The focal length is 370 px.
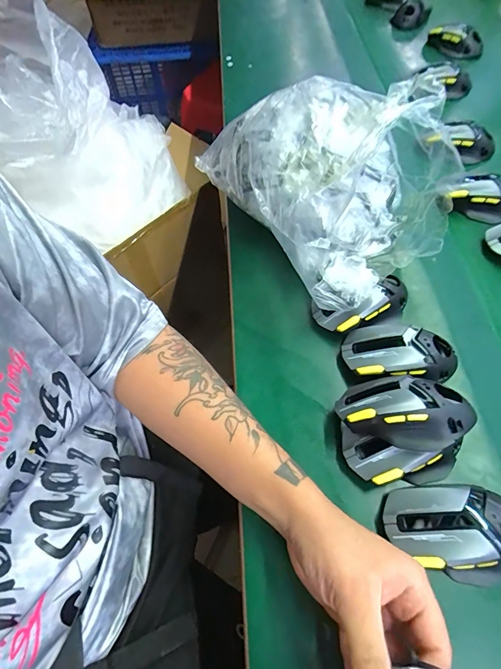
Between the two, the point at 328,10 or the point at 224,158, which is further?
the point at 328,10

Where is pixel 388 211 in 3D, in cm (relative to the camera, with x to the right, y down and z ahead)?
(16.8, -15.0, 44.7)

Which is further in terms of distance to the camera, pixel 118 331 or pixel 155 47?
pixel 155 47

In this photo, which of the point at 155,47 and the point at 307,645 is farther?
the point at 155,47

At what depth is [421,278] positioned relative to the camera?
1.501ft

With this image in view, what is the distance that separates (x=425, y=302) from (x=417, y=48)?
60.7 cm

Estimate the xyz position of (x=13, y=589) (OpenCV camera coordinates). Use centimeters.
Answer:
(-16.0, 17.2, 24.8)

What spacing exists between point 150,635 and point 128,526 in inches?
4.68

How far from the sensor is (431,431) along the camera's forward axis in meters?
0.315

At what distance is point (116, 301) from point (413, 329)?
301mm

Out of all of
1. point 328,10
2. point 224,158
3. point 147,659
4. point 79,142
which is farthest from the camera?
point 328,10

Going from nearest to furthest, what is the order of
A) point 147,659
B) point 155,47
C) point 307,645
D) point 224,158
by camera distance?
1. point 307,645
2. point 147,659
3. point 224,158
4. point 155,47

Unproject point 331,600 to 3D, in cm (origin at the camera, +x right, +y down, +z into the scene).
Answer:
(5.5, 17.9, 24.8)

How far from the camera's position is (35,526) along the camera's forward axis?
0.280 m

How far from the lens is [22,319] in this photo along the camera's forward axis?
0.251m

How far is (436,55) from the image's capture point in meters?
0.724

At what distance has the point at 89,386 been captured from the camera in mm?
335

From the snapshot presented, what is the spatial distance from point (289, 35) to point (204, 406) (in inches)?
43.89

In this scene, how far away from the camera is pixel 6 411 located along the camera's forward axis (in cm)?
23.7

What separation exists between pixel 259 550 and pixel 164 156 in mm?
832

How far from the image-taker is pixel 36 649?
0.877ft

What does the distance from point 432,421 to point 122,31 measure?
160.4 cm

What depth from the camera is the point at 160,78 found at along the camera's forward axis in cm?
154.9
